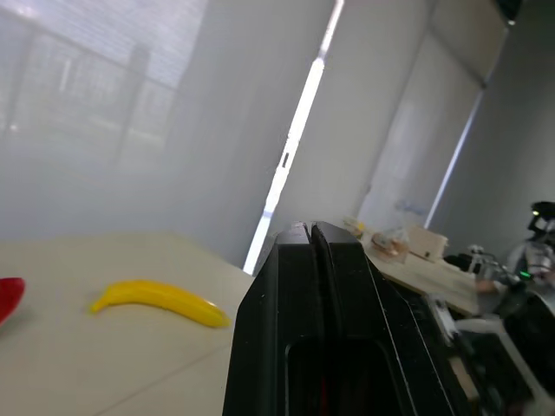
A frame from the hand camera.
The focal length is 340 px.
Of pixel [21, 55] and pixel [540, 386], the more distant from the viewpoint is pixel [21, 55].
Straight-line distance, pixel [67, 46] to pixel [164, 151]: 12.7 inches.
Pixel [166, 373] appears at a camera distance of 14.9 inches.
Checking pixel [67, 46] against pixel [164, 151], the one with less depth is pixel [67, 46].
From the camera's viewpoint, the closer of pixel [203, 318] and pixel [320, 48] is pixel [203, 318].
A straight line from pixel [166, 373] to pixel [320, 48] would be 50.5 inches long.
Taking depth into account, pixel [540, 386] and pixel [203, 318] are 16.4 inches apart.
